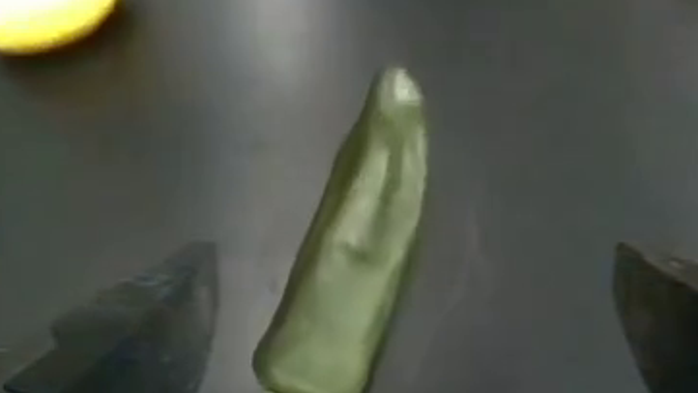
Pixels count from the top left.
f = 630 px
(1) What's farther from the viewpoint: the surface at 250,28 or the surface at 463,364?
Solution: The surface at 250,28.
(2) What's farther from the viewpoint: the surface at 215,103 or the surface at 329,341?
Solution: The surface at 215,103.
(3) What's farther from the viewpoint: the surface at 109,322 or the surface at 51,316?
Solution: The surface at 51,316.
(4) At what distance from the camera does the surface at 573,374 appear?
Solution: 22.9 cm.
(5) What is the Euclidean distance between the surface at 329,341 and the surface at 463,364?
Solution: 5.9 cm.
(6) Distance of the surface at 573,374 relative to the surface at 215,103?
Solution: 17.6 cm.
